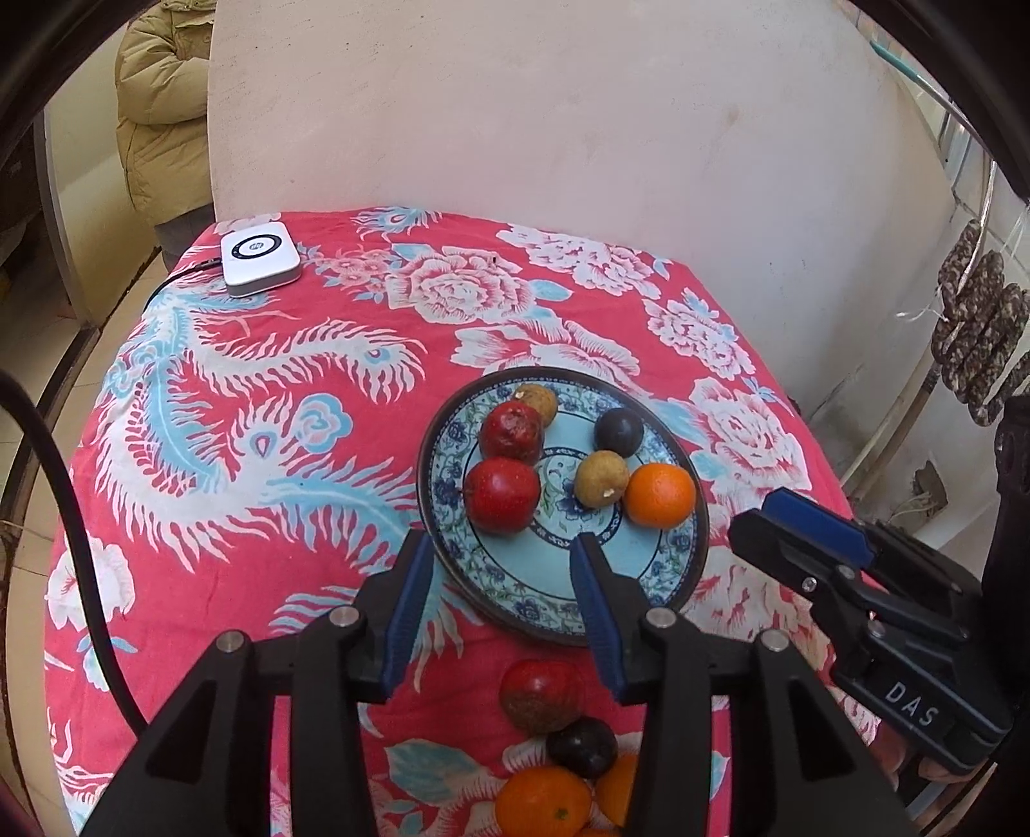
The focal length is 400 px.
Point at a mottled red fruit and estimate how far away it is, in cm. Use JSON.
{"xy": [502, 489], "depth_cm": 14.9}
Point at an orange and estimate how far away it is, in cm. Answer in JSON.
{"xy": [660, 498], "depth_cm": 16.3}
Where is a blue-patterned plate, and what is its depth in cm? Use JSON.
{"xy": [516, 579], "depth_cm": 15.6}
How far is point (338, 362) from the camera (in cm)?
20.1
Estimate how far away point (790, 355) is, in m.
0.629
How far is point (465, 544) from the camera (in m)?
0.158
